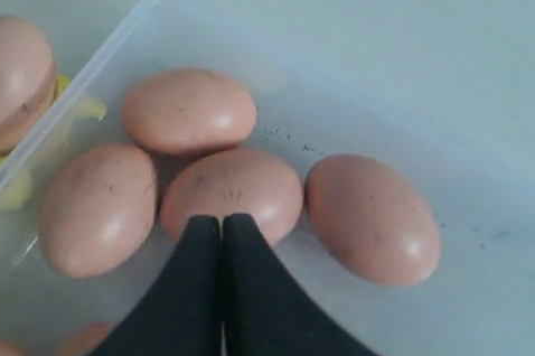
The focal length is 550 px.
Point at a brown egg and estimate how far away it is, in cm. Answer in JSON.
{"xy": [369, 218], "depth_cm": 20.3}
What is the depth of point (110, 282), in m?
0.235
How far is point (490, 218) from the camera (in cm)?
25.0
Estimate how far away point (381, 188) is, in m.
0.209
